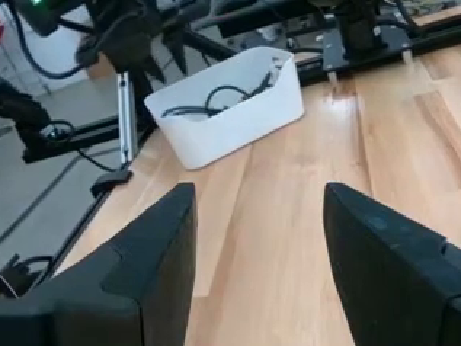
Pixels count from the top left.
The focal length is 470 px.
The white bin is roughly 18.3 cm across.
